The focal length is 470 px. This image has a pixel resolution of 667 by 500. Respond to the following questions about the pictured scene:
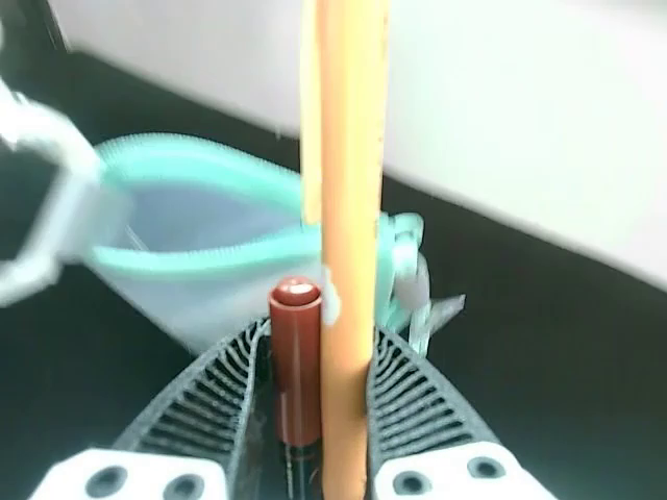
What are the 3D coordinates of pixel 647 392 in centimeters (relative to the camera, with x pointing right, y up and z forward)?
(23.1, -10.8, 35.8)

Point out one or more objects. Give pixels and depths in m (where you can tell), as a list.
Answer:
- pouch (189,240)
- pencil (349,208): 0.095 m

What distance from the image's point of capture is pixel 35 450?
305mm

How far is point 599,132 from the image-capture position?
0.342 metres

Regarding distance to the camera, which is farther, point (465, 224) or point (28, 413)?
point (465, 224)

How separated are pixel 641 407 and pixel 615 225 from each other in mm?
144

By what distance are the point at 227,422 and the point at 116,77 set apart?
0.595 meters

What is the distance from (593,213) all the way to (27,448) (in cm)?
45.3

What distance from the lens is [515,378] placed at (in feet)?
1.175

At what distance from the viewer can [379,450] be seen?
86mm

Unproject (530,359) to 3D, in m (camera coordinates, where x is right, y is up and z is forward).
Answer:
(0.146, -0.086, 0.369)

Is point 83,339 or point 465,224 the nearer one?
point 83,339

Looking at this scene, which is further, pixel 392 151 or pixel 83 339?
pixel 392 151

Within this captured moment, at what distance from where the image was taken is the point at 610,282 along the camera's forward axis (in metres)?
0.419

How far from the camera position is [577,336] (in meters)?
0.384

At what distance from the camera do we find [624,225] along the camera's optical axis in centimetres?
38.6

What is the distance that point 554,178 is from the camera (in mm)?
391

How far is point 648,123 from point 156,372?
384 millimetres
